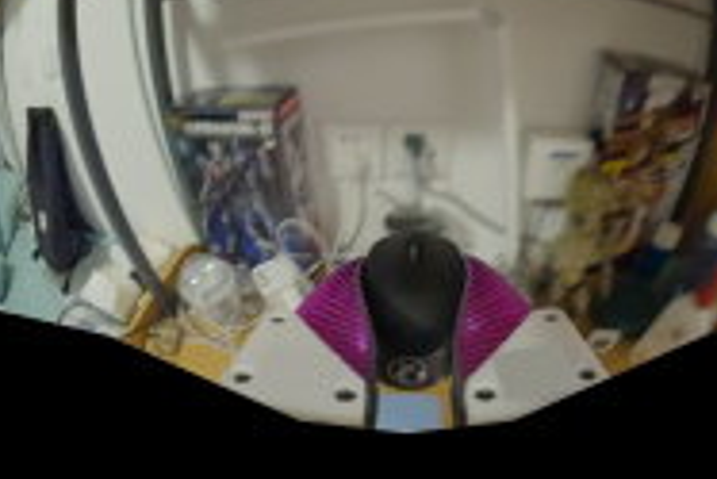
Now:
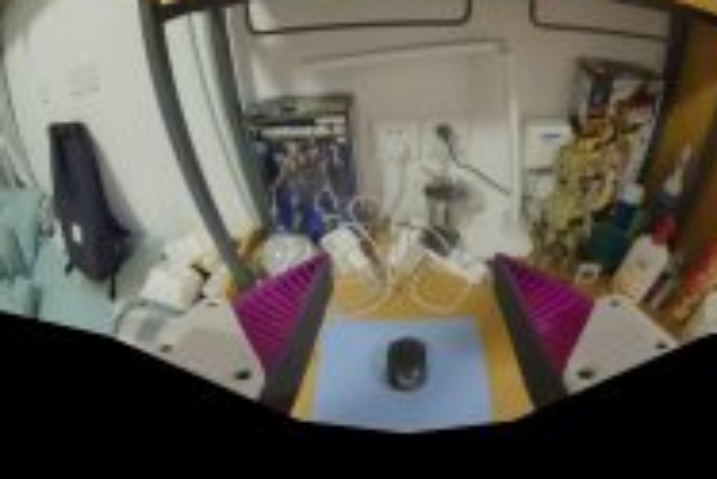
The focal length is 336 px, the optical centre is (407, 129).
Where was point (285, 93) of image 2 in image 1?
[220, 84]
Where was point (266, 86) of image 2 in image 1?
[202, 74]
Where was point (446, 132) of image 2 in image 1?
[418, 143]
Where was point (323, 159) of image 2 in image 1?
[250, 167]
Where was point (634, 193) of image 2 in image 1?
[668, 234]
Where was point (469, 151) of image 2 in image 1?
[451, 172]
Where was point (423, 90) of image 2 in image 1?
[387, 83]
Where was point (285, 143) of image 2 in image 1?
[207, 143]
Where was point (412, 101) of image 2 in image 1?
[372, 99]
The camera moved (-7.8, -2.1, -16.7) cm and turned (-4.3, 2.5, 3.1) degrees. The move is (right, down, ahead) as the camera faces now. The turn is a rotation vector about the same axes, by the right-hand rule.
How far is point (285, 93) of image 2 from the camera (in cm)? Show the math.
In image 1: (220, 84)
Lens distortion: too large to triangulate
Depth by eye ≈ 59.9 cm
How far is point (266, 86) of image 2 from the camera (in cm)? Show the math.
In image 1: (202, 74)
Lens distortion: too large to triangulate
Depth by eye ≈ 59.2 cm
